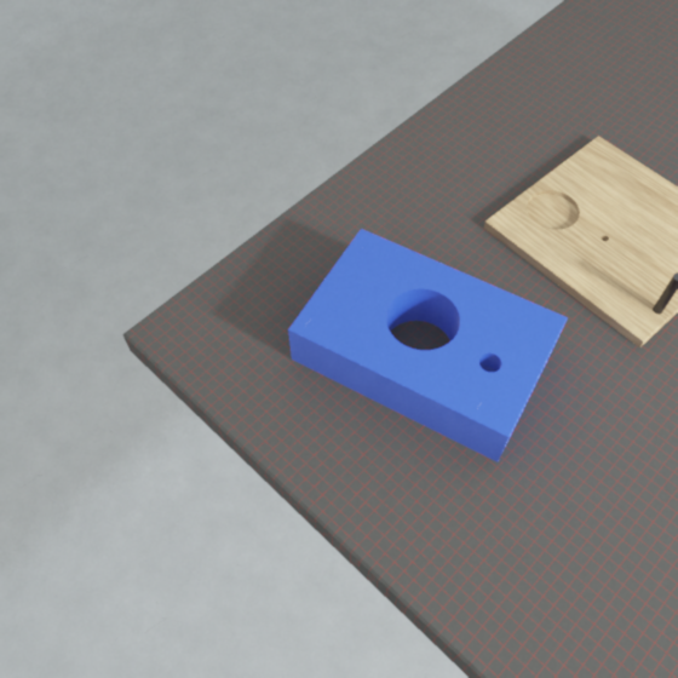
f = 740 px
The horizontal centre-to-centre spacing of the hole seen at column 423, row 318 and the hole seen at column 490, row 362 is 0.06 m.
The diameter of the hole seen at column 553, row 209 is 0.05 m.
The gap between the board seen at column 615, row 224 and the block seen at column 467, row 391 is 0.05 m.
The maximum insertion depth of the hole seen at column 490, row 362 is 0.02 m.
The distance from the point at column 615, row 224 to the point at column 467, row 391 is 0.24 m.
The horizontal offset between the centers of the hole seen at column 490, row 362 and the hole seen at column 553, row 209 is 0.19 m.
